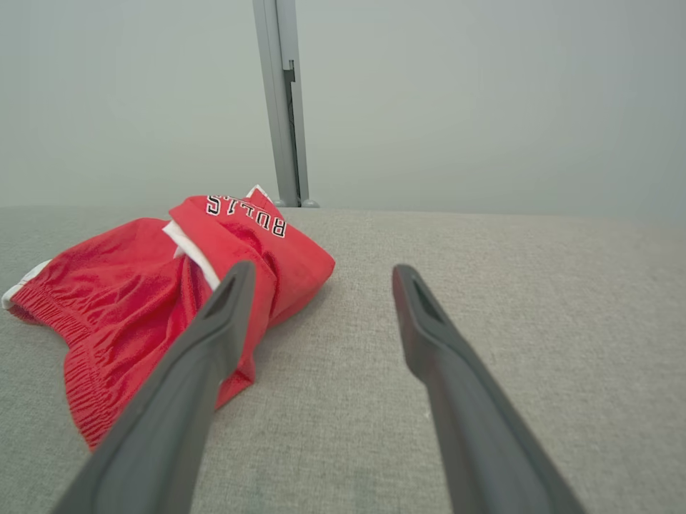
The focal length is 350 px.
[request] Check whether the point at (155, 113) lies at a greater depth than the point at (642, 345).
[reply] yes
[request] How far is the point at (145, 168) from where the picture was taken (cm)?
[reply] 70.8 centimeters
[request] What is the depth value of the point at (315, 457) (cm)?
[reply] 17.1 centimeters
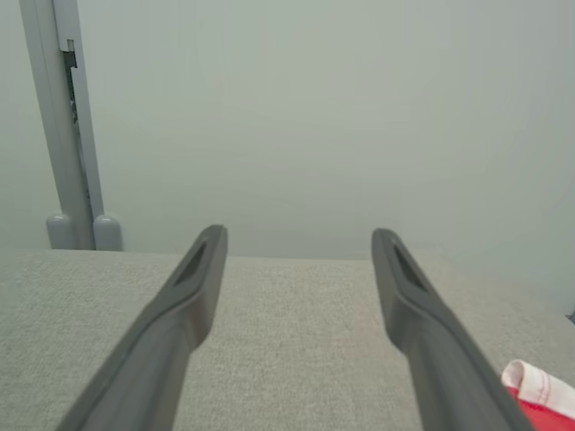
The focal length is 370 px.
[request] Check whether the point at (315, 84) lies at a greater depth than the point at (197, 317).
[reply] yes
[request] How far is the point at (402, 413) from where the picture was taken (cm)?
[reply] 22.2 centimeters
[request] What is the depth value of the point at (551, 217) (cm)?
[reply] 61.7 centimeters
